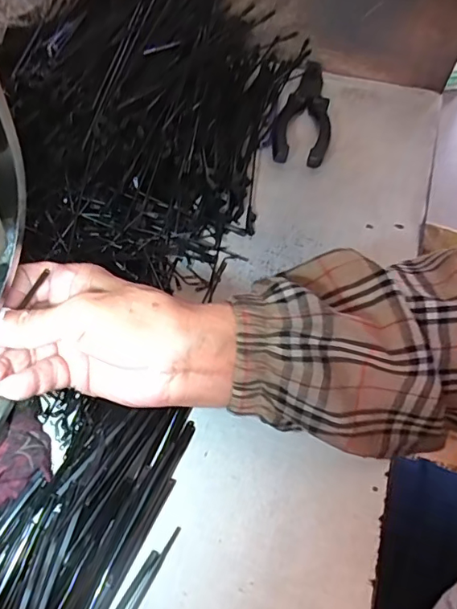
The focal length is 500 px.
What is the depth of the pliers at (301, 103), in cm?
48.5
